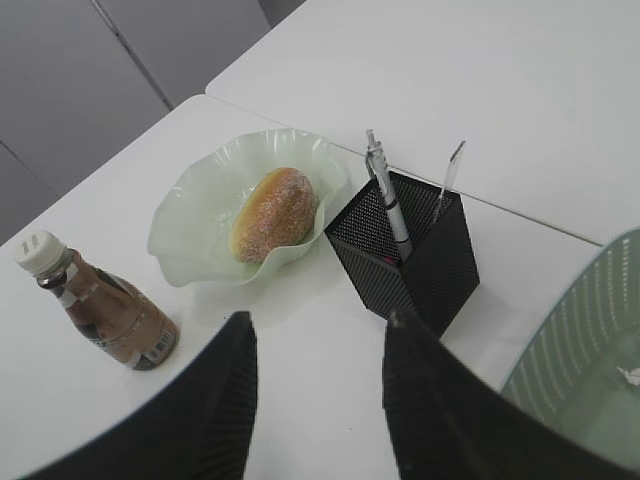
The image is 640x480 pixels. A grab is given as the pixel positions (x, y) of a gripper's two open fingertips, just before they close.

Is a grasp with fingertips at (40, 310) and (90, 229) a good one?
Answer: Yes

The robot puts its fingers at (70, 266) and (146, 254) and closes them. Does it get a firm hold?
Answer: No

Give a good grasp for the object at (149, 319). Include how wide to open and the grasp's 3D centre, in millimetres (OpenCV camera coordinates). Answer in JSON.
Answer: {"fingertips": [[31, 299], [89, 243]], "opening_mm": 58, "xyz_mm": [-207, 40, 393]}

